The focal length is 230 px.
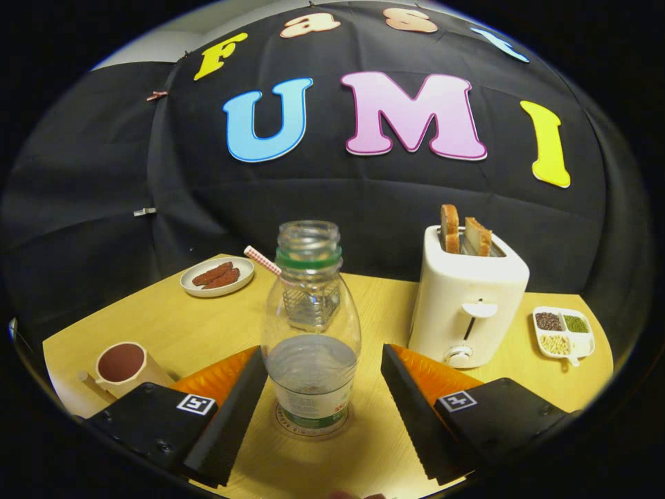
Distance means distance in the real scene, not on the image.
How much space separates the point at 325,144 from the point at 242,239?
435 millimetres

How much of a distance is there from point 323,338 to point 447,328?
177mm

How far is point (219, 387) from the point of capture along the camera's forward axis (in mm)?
78

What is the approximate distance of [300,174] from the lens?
555mm

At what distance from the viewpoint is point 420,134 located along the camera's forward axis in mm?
426

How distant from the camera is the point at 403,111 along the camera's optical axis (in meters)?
0.419

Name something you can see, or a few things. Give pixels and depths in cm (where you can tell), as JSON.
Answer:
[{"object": "wooden table", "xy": [188, 326], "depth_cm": 33.1}, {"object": "clear plastic bottle", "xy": [312, 326]}, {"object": "white toaster", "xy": [467, 304], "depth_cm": 19.1}, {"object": "beige cup", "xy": [121, 364]}, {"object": "red-and-white straw", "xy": [262, 260]}]

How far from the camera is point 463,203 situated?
17.66 inches

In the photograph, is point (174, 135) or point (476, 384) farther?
point (174, 135)

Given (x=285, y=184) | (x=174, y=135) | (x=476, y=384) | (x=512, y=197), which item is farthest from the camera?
(x=174, y=135)

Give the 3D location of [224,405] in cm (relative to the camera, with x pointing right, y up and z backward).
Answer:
(-4.5, -7.5, -6.5)

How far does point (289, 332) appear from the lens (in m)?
0.104

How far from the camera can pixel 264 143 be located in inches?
21.82

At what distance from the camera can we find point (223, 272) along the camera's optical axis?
518 millimetres

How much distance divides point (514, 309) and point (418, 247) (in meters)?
0.351

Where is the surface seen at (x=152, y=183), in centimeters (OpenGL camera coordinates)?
(-78.8, 34.9, -72.7)

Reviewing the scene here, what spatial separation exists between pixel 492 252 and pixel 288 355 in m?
0.269
